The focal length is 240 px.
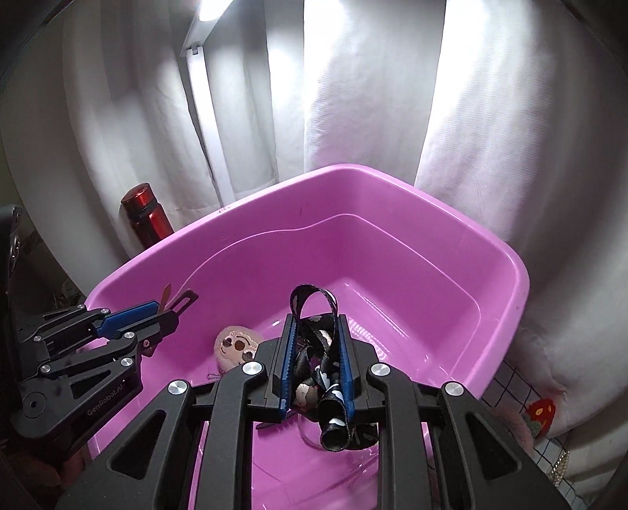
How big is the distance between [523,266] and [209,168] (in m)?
0.508

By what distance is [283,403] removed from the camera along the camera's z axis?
0.070 meters

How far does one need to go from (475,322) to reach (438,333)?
75mm

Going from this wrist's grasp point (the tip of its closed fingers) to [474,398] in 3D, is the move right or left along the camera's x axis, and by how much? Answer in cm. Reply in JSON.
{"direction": "right", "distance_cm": 5.0}

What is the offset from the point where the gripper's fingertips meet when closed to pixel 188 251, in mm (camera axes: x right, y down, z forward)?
(-128, -53, 87)

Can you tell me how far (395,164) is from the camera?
0.927 ft

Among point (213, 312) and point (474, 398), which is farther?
point (213, 312)

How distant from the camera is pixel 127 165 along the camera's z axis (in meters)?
0.344

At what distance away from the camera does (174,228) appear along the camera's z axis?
48.8cm

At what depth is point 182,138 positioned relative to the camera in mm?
341

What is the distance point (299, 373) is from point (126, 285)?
0.197 metres

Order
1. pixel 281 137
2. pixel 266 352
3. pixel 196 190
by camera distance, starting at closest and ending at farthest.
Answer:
pixel 266 352 → pixel 281 137 → pixel 196 190

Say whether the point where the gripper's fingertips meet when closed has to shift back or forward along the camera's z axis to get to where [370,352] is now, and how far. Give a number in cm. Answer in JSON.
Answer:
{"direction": "back", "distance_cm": 3.5}

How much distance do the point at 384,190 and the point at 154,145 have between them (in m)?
0.438

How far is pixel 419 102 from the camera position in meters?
0.217

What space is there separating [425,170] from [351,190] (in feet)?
0.311

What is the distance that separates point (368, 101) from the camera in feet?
0.720

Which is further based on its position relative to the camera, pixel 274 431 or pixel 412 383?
pixel 274 431

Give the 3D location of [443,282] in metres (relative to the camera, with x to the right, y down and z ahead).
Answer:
(0.137, 0.016, 0.235)

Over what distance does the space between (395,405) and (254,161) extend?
19.68 inches

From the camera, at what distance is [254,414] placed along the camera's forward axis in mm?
67

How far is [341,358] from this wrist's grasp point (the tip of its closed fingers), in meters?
0.036

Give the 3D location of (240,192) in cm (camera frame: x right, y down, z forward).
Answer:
(-16.3, -16.1, 48.3)

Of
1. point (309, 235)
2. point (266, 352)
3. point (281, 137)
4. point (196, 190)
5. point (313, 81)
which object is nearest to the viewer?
point (266, 352)

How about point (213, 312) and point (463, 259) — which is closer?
point (463, 259)

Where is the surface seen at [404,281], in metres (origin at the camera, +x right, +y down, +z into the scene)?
(0.109, 0.017, 0.287)

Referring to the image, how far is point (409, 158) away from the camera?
273 millimetres
